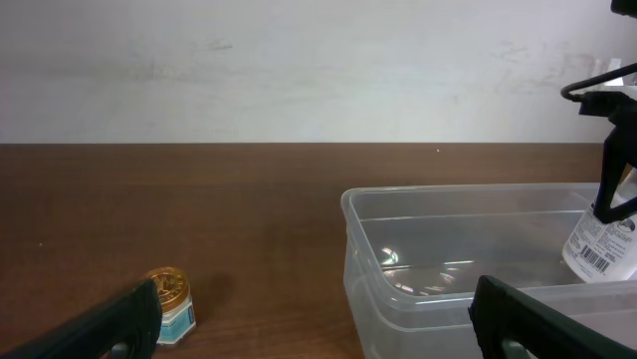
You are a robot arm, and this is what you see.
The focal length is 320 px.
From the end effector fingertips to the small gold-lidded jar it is 19.7 centimeters.
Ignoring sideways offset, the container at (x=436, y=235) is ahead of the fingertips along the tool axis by 20.3 centimeters.
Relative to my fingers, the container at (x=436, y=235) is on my right.
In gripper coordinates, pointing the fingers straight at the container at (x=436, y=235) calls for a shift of 12.1 centimeters to the right and 12.6 centimeters down.
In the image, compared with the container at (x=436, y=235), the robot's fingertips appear lower.
